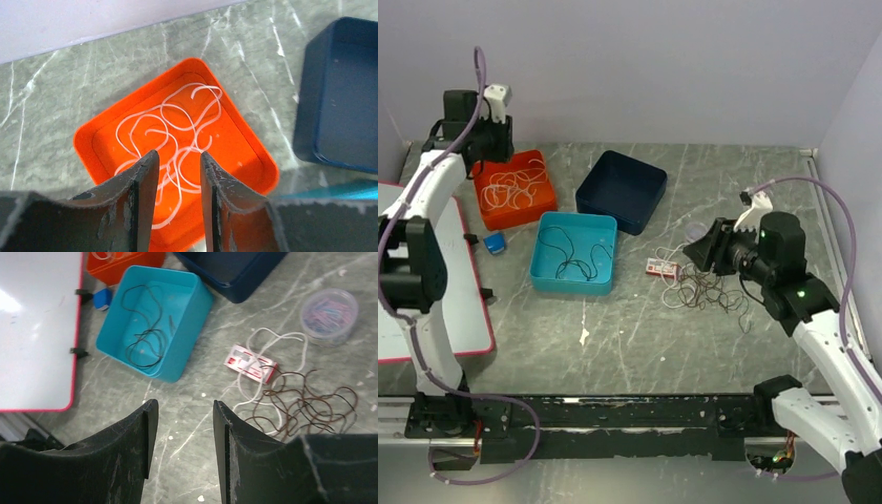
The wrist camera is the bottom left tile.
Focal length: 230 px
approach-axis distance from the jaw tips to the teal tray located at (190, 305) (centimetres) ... 23.9
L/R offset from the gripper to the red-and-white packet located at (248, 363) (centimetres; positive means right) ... +8.5
